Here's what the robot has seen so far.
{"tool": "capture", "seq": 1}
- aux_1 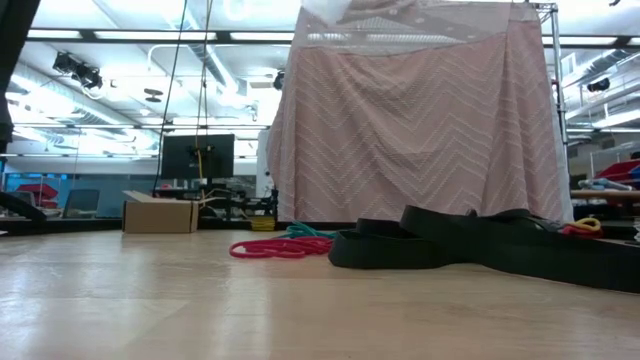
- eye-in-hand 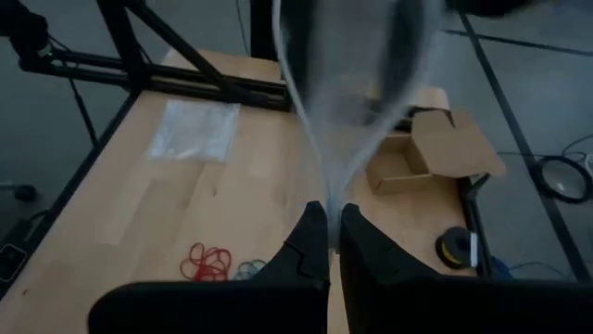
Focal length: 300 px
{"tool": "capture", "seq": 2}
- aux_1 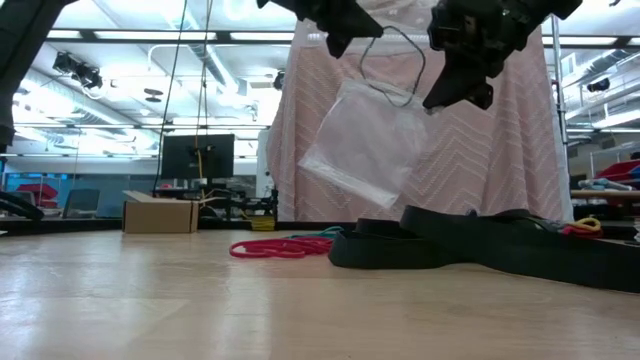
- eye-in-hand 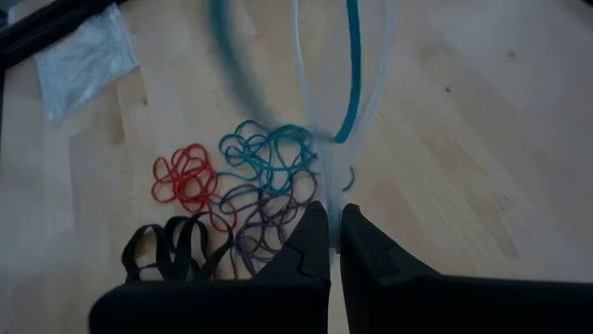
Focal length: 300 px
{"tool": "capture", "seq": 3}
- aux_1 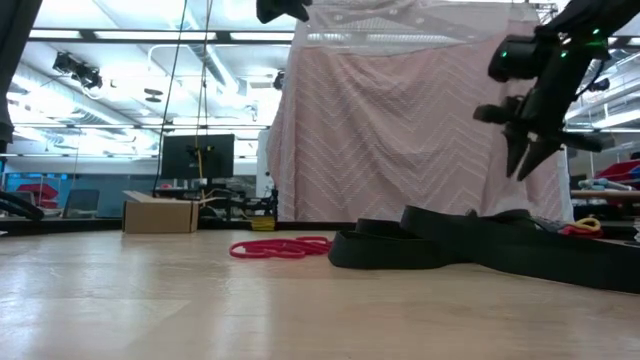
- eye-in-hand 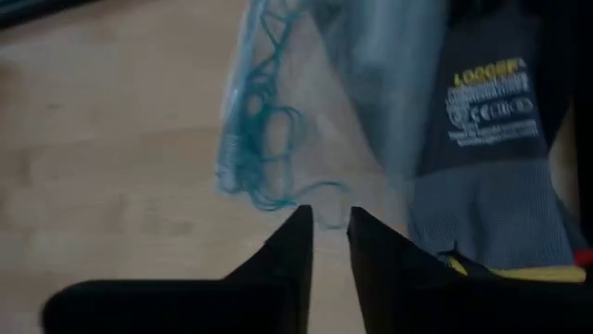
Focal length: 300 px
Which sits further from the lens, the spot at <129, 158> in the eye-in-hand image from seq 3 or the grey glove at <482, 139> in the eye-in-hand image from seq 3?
The spot at <129, 158> in the eye-in-hand image from seq 3.
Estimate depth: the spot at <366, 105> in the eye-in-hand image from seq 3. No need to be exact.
About 19 centimeters.
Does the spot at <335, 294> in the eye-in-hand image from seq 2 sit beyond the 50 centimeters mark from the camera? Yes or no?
No.
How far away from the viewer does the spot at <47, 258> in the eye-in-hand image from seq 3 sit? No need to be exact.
About 30 centimeters.
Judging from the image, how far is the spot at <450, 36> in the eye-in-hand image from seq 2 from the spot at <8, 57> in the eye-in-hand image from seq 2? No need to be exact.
About 69 centimeters.
